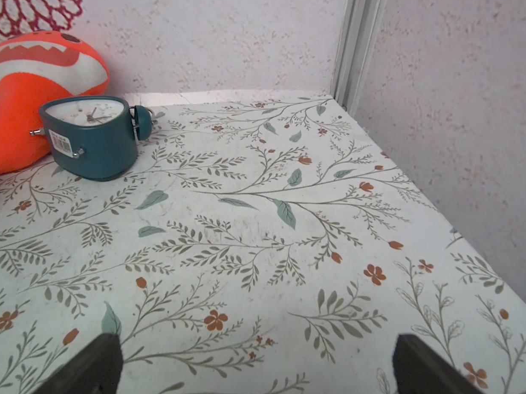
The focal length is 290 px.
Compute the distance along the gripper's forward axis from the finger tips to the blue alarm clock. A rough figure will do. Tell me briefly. 202 mm or so.
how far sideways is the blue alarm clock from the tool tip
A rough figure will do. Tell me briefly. 160 mm to the left, approximately.
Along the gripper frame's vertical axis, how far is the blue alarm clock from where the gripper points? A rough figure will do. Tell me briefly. Just 14 mm up.
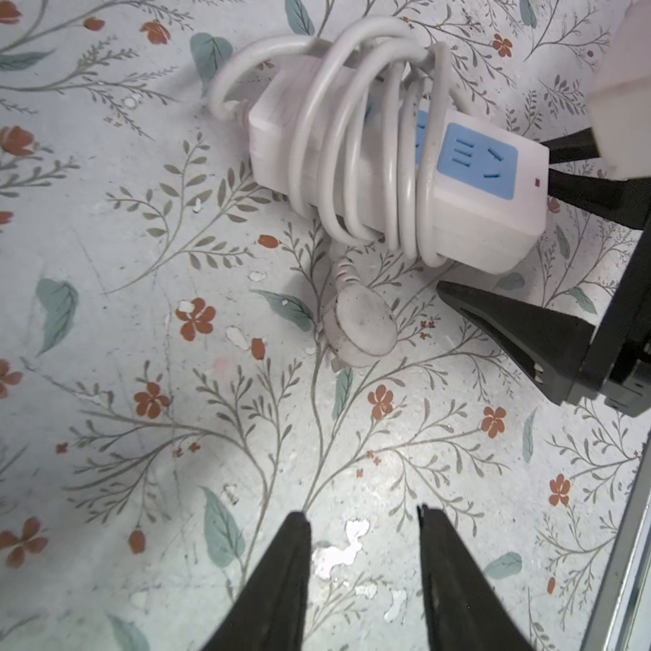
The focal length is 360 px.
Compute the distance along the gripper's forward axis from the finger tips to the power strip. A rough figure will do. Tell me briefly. 103 mm or so.
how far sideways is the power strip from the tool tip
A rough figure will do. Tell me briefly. 50 mm to the right, approximately.
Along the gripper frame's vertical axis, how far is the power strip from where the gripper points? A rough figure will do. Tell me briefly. Just 73 mm up.
